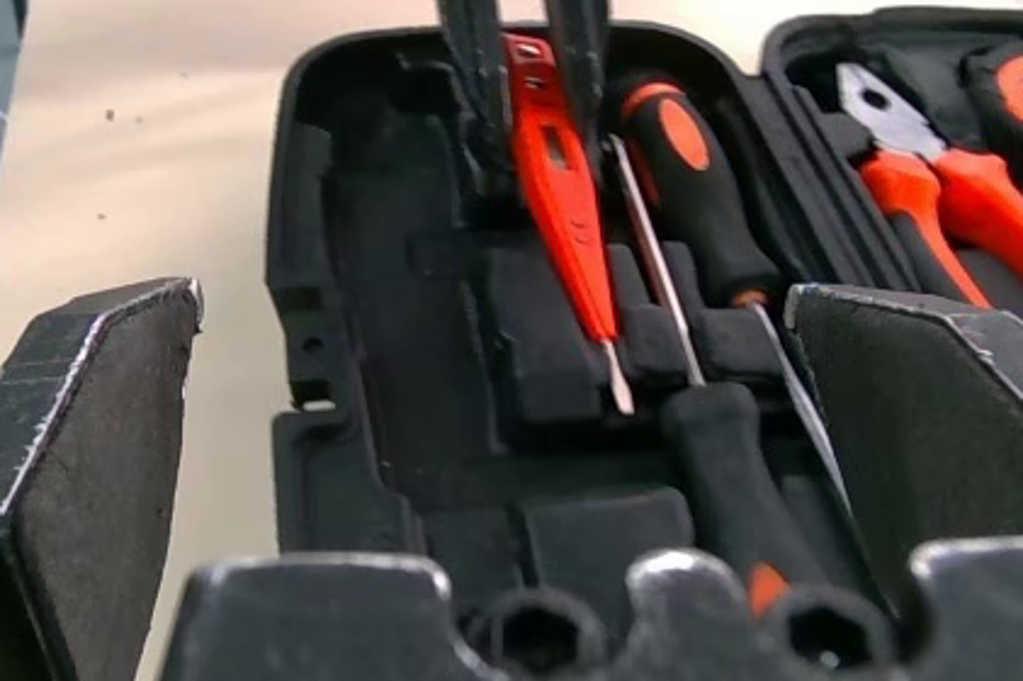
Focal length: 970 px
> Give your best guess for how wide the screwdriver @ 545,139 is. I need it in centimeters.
approximately 1.6 cm
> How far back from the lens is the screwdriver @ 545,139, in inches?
approximately 10.3 in
